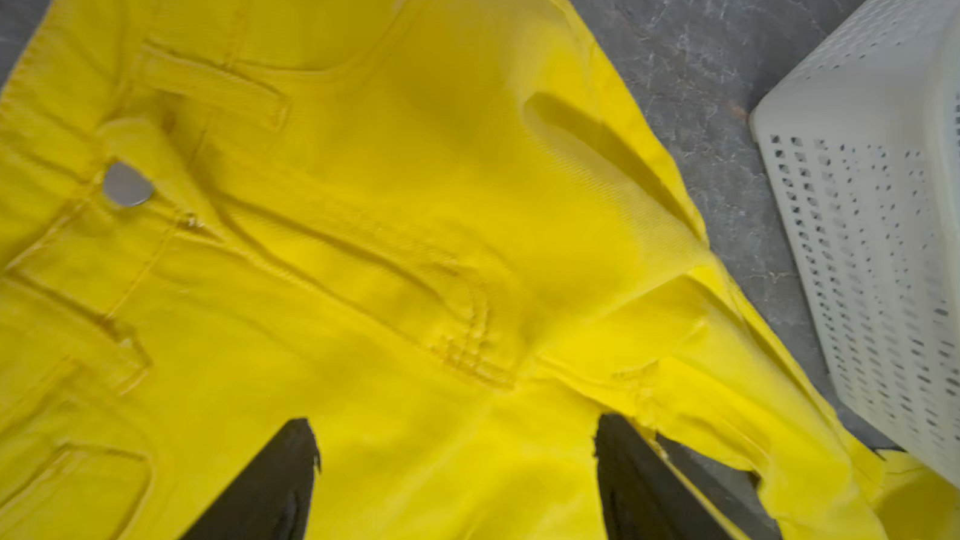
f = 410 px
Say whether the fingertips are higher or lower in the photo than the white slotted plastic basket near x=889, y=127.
lower

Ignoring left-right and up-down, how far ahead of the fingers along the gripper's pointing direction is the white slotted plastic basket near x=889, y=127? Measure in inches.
5.0 in

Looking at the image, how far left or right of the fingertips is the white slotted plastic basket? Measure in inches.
8.3 in to the right

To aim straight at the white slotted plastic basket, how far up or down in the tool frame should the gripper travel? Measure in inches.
1.4 in up

